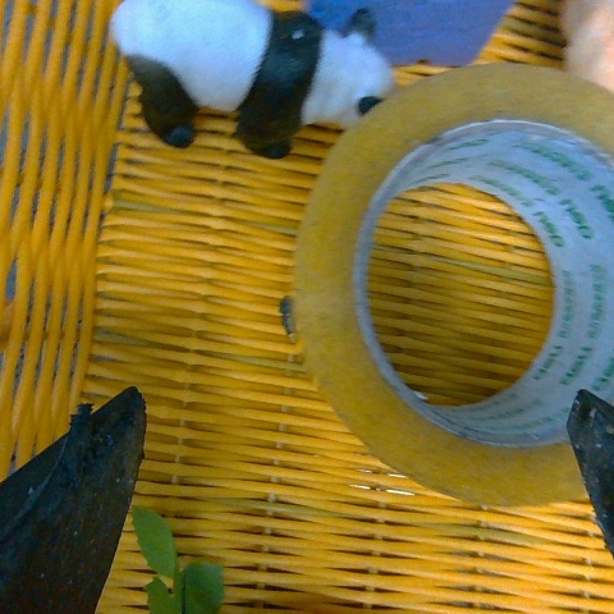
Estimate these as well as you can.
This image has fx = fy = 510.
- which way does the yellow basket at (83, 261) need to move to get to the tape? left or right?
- Right.
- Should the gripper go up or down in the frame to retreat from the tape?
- Down.
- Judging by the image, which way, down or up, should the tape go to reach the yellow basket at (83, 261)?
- Down.
